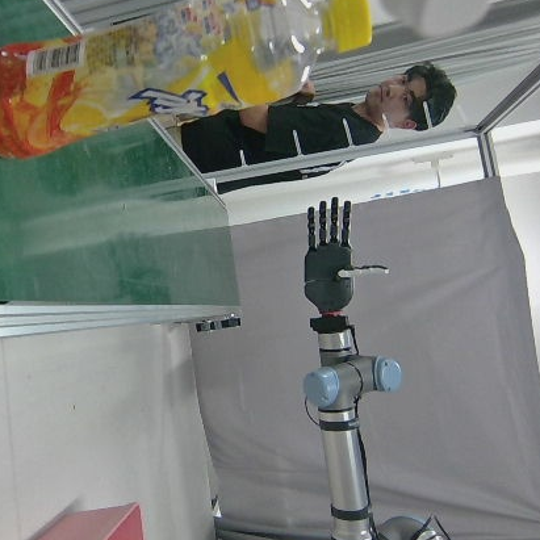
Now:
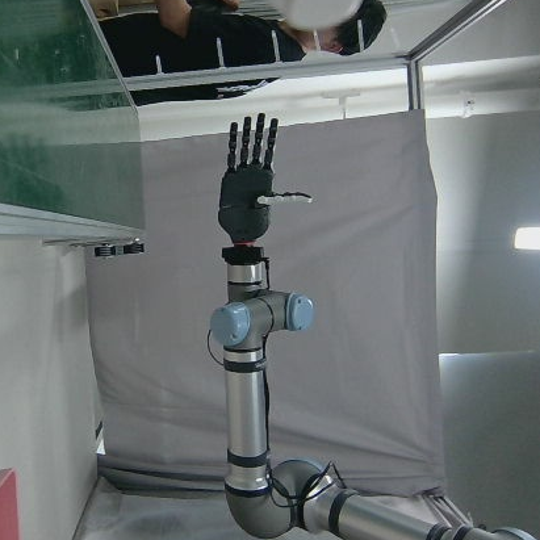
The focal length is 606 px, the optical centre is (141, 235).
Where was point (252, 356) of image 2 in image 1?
[345, 416]
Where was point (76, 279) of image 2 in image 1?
[183, 351]
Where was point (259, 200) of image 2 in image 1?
[340, 274]
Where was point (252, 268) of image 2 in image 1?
[341, 336]
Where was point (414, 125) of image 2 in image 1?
[491, 192]
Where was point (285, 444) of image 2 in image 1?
[398, 506]
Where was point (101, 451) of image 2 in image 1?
[217, 514]
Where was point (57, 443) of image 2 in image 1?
[174, 501]
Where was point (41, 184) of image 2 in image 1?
[145, 286]
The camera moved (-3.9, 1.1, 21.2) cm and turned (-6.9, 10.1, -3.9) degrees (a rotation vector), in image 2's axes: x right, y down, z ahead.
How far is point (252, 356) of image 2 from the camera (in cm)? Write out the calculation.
Same point in image 1: (345, 416)
Lens distortion: small
Without the rotation = (345, 416) rotated by (6.9, -10.1, 3.9) degrees = (218, 342)
Shift in x = 218 - 252 = -34 px
Pixels from centre = 218 - 141 = 77 px
Depth = (focal length * move right - pixels from centre * move ahead) / shift = (606 * (-3.9) - 77 * 21.2) / (-34) = (-2363.4 - 1632.4) / (-34) = -3995.8 / (-34) = 117.5 cm
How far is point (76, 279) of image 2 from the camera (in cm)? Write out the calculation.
Same point in image 1: (183, 351)
Lens distortion: small
Without the rotation = (183, 351) rotated by (6.9, -10.1, 3.9) degrees = (71, 276)
Shift in x = 71 - 76 = -5 px, too small to triangulate
Depth ~ 158.8 cm
